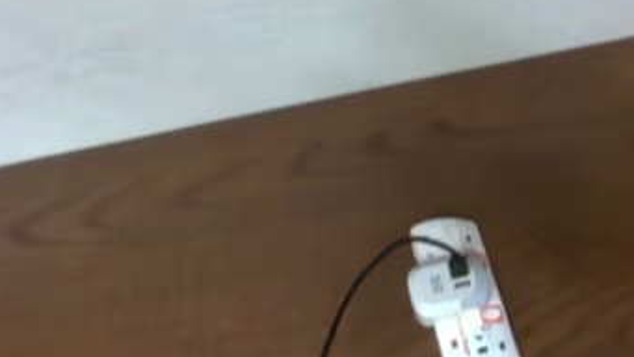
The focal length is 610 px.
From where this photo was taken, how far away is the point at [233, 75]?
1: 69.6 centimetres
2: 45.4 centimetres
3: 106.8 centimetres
1

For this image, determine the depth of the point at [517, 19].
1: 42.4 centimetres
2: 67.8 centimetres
2

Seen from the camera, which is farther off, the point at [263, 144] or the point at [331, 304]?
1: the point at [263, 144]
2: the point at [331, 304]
1

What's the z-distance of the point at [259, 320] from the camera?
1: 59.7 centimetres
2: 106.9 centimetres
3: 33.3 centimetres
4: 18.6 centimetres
1

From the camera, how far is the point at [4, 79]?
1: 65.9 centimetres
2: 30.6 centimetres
1

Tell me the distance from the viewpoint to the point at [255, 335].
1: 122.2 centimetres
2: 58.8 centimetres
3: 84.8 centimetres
2

